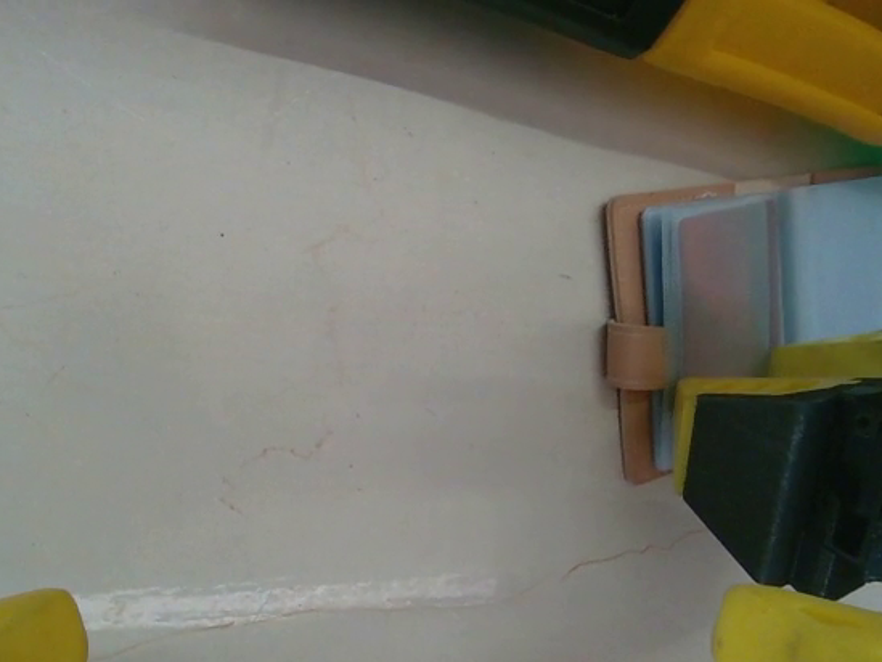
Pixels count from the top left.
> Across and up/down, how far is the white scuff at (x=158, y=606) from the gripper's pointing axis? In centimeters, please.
The gripper should go 6.4 cm to the left and 5.7 cm down.
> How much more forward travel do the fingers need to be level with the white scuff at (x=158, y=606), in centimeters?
Something like 5.9 cm.
